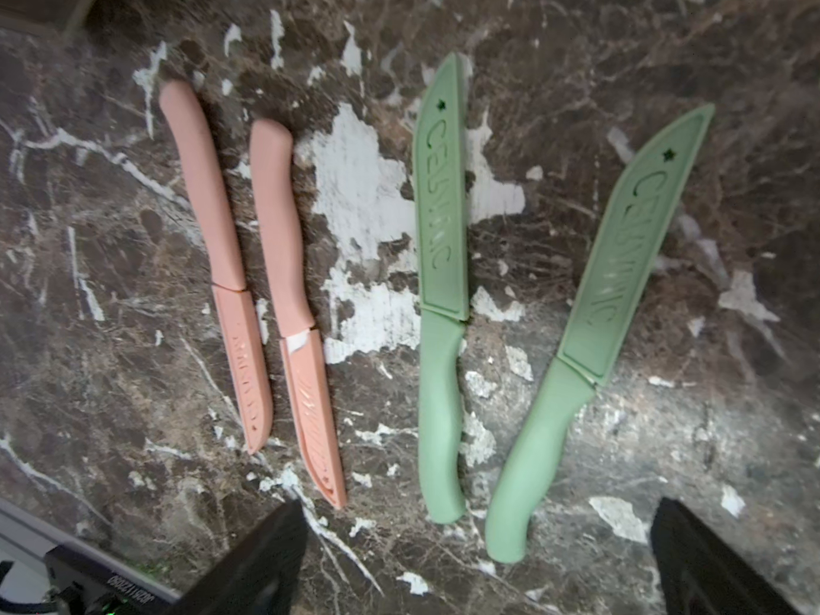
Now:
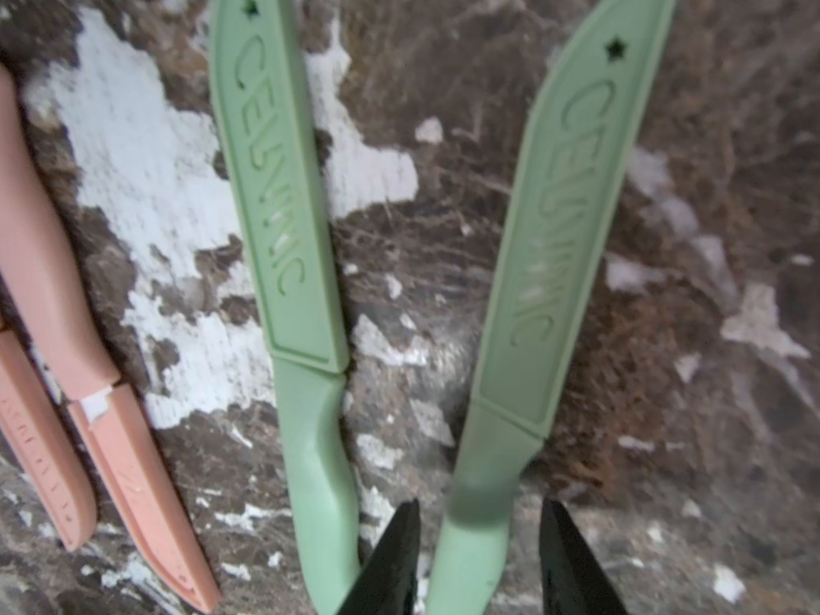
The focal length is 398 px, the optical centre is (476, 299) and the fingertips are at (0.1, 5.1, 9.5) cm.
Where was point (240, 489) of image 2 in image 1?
[377, 412]
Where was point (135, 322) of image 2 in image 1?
[330, 288]
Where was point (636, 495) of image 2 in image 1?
[662, 422]
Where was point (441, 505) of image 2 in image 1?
[519, 427]
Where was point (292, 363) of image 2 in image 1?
[435, 313]
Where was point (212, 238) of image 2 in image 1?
[391, 234]
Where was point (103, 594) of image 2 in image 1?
[258, 497]
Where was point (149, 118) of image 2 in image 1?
[366, 162]
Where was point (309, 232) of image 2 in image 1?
[457, 230]
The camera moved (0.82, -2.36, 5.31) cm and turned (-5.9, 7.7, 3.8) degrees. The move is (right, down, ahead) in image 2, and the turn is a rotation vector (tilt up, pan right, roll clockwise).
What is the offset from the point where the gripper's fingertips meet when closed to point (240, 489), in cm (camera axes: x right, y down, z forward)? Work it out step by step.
In image 1: (377, 412)
Lens distortion: small
Corrected for the turn = (377, 412) rotated by (5.9, -7.7, -3.8) degrees = (328, 381)
Shift in y = 381 - 489 = -108 px
Pixels from centre = 381 - 299 = 82 px
Depth = (focal length * move down - pixels from centre * move ahead) / shift = (398 * (-2.36) - 82 * 5.31) / (-108) = (-939.28 - 435.42) / (-108) = -1374.7 / (-108) = 12.7 cm
Right of the camera ≈ -7.5 cm
Down from the camera ≈ 5.7 cm
Offset = (right, down, depth) - fingertips = (-7.5, 5.7, 12.7) - (0.1, 5.1, 9.5) = (-7.6, 0.6, 3.2) cm
Between the fingers? no
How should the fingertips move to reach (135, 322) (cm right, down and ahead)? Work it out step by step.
In image 1: (330, 288)
Lens distortion: small
Corrected for the turn = (330, 288) rotated by (5.9, -7.7, -3.8) degrees = (263, 257)
Shift in x = 263 - 135 = 128 px
Pixels from centre = 263 - 476 = -213 px
Depth = (focal length * move right - pixels from centre * move ahead) / shift = (398 * 0.82 - (-213) * 5.31) / 128 = (326.36 - (-1131.03)) / 128 = 1457.39 / 128 = 11.4 cm
Right of the camera = (x - centre x) * depth / focal length = (135 - 476) * 11.4 / 398 = -9.8 cm
Down from the camera = (y - centre y) * depth / focal length = (322 - 299) * 11.4 / 398 = 0.7 cm
Offset = (right, down, depth) - fingertips = (-9.8, 0.7, 11.4) - (0.1, 5.1, 9.5) = (-9.9, -4.4, 1.9) cm
Between the fingers? no
